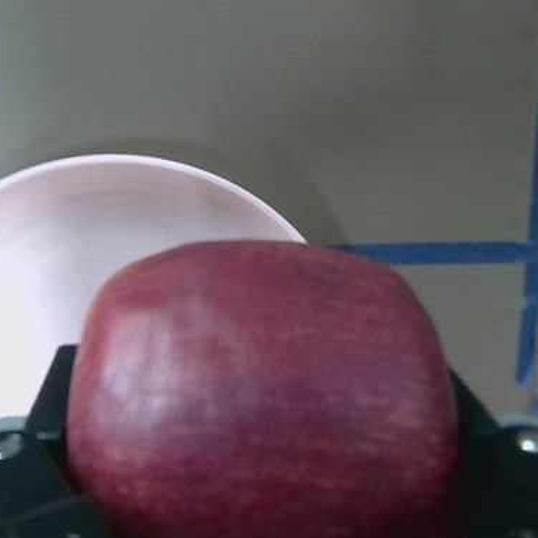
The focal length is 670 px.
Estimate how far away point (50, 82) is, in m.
0.28
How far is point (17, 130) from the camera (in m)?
0.28
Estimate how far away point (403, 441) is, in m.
0.11
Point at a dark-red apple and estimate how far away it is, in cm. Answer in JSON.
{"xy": [261, 413], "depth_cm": 10.7}
